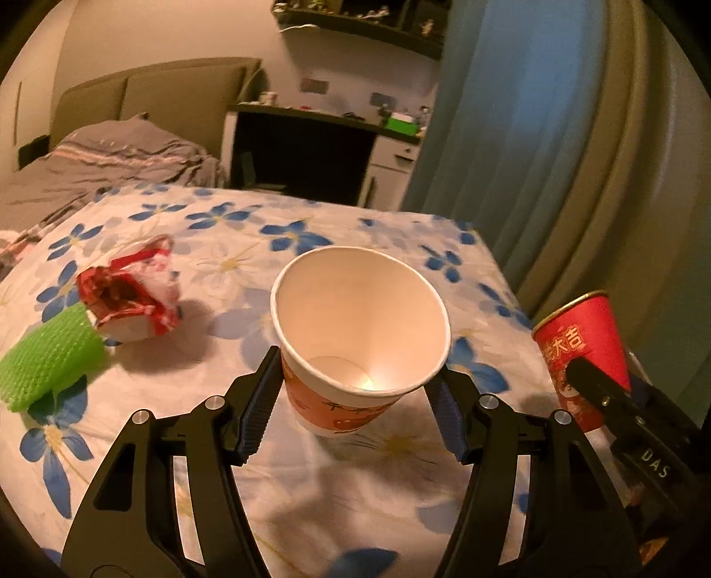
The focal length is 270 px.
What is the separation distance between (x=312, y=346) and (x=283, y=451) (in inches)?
3.16

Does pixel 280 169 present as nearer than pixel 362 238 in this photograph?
No

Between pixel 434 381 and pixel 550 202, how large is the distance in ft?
1.802

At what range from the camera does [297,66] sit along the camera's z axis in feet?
4.162

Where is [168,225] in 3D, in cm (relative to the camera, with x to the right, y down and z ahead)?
(-26.5, -8.3, 31.8)

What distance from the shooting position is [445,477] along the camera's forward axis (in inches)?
5.79

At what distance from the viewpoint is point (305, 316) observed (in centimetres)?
12.0

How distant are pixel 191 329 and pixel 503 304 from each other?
1.323ft

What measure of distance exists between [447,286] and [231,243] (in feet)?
0.966

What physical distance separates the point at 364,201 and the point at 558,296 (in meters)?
1.068

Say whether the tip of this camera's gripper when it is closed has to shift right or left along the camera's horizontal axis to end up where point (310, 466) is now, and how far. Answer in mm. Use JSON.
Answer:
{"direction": "left", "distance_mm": 26}

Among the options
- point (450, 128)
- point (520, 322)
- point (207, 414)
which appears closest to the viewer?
point (207, 414)

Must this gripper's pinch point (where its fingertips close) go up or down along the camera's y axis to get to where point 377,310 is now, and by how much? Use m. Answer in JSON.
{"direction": "up", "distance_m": 0.022}

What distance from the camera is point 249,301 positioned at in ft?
0.811

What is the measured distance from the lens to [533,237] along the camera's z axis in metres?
0.481

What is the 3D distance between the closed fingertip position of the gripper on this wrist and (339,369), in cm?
1.5

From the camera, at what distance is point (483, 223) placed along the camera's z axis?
68.0 centimetres

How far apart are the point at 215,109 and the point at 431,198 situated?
1.242 m

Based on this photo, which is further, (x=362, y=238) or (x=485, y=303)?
(x=362, y=238)

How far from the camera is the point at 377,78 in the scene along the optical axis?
4.530ft

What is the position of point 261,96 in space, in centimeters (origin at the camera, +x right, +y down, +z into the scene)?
(-51.3, -105.5, 120.4)

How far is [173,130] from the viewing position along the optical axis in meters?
1.100

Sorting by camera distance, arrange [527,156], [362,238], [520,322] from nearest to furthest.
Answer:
[520,322] < [362,238] < [527,156]

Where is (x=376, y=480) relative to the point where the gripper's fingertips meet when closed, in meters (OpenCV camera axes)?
(0.016, 0.093, 0.010)

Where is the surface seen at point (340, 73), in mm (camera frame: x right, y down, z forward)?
(-78, -1329, 1339)

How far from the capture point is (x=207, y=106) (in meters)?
1.105

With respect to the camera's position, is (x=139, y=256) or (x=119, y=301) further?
(x=139, y=256)
